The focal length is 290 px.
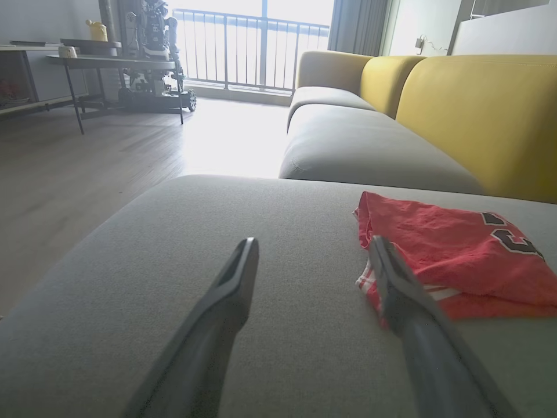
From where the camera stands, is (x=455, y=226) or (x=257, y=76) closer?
(x=455, y=226)

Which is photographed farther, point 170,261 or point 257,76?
point 257,76

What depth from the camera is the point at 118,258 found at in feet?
1.118

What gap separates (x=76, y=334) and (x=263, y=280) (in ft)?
0.540

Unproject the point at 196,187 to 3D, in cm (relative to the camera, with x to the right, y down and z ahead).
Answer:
(-14.1, -3.8, 50.9)

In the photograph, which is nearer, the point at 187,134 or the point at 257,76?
the point at 187,134

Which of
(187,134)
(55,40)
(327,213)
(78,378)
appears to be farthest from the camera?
(55,40)

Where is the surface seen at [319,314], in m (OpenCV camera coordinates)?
(0.039, 0.098, 0.265)

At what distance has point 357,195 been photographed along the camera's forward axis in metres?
0.485

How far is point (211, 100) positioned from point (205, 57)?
670 millimetres

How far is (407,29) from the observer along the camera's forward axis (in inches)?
84.14

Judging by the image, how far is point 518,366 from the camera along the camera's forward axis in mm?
220

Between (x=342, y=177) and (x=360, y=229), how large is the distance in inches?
15.47

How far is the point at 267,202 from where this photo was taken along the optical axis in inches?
17.86

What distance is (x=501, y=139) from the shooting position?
68.0cm

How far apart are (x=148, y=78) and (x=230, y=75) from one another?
117.6 centimetres

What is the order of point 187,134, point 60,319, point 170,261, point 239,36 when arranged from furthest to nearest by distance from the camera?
point 239,36 → point 187,134 → point 170,261 → point 60,319

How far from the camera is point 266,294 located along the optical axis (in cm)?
28.4

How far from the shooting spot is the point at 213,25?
331.5cm

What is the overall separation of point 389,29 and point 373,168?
8.768 ft

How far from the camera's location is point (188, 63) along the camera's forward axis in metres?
3.524

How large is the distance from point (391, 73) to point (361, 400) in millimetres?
1775

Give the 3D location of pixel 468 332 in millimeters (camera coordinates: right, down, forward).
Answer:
(177, 116, 246)
